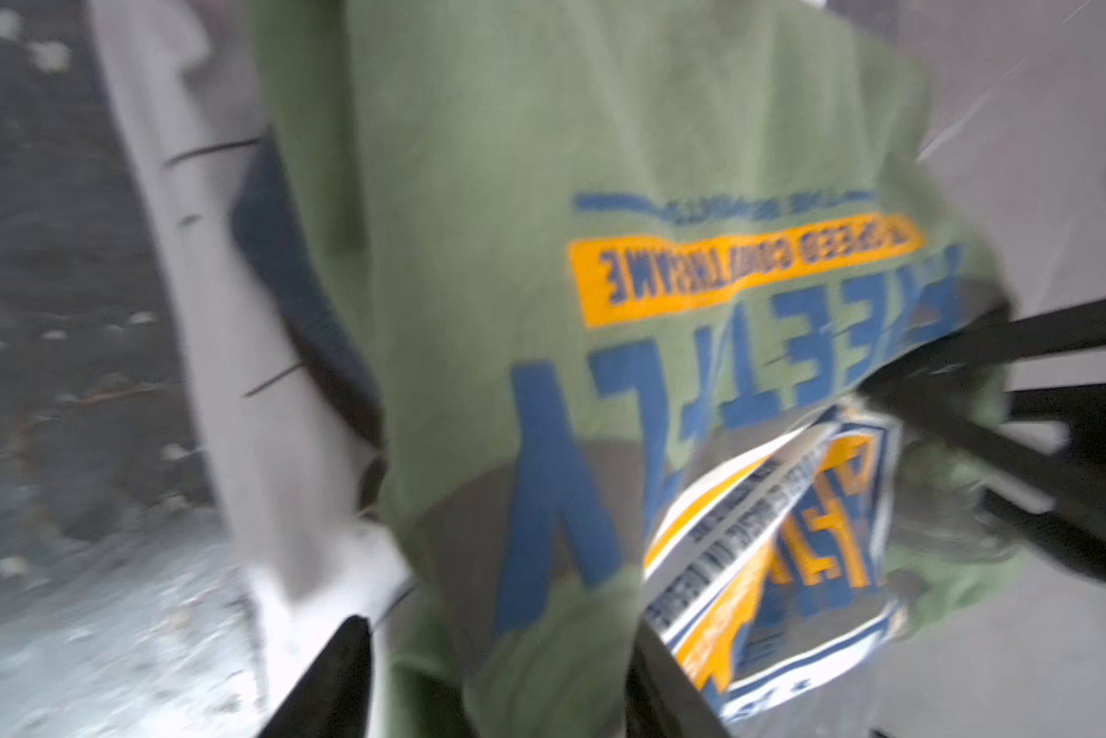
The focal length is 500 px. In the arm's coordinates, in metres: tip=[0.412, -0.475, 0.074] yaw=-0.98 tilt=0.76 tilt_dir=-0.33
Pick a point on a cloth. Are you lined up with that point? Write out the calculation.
Cloth: pixel (544, 114)
Where the gripper would land if lowered vertically: (365, 561)
Error right in the image ~ -0.003 m
Error up in the image ~ 0.087 m
Image right, in the arm's axes = (cos(yaw), sin(yaw)) = (cos(-0.98), sin(-0.98)) = (0.557, -0.830)
Image up, in the arm's axes = (-sin(yaw), cos(yaw)) = (0.830, 0.557)
Move = error right * image right + error up * image up = -0.003 * (0.557, -0.830) + 0.087 * (0.830, 0.557) = (0.071, 0.051) m
Goal = tip + move = (0.412, -0.475) + (0.071, 0.051) = (0.483, -0.424) m
Length of the move = sqrt(0.071**2 + 0.051**2) = 0.087 m
Lined up (within 0.02 m)? 0.087 >= 0.02, so no
